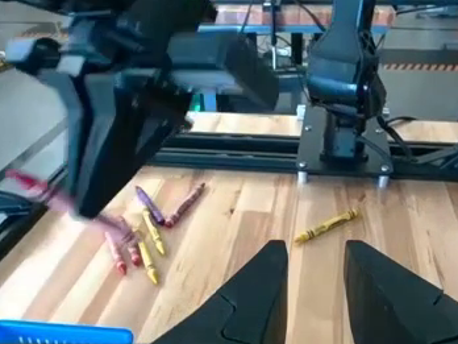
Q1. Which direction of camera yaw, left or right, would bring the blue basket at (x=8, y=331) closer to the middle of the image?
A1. left

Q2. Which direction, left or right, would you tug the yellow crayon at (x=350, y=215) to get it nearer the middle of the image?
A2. left

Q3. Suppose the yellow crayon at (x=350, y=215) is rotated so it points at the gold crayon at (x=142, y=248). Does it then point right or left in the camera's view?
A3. left

